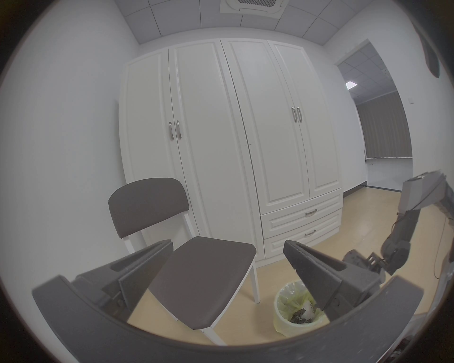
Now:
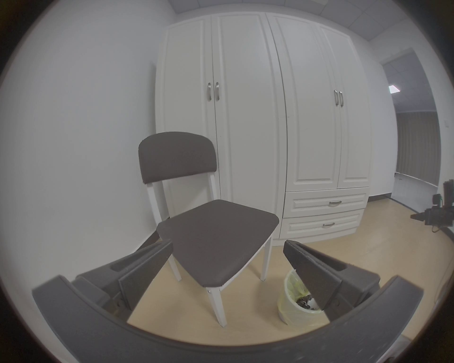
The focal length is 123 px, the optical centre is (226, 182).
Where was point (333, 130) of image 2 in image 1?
[295, 147]
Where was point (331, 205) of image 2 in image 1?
[308, 215]
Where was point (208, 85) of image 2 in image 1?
[169, 124]
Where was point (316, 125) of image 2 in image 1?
[278, 146]
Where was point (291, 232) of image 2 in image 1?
[275, 249]
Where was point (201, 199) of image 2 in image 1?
[180, 238]
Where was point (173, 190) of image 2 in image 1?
[151, 232]
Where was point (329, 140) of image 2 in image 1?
[294, 157]
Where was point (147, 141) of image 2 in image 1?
[116, 195]
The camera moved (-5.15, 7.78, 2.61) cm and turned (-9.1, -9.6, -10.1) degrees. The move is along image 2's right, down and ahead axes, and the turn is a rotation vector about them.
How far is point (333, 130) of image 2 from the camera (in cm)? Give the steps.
In image 1: (295, 147)
Lens distortion: too large to triangulate
Estimated depth ~ 57.7 cm
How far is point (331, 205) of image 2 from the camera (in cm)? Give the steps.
In image 1: (308, 215)
Lens distortion: too large to triangulate
Estimated depth ~ 69.0 cm
